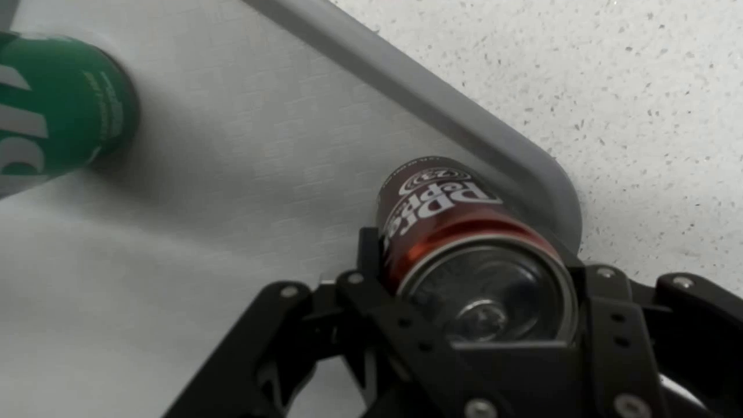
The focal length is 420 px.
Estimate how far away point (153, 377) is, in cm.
25.6
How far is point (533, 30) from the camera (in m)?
0.195
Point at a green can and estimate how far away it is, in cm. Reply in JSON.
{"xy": [68, 97], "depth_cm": 15.5}
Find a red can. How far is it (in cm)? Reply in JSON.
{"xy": [473, 267], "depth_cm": 12.9}
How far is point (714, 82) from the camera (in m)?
0.204
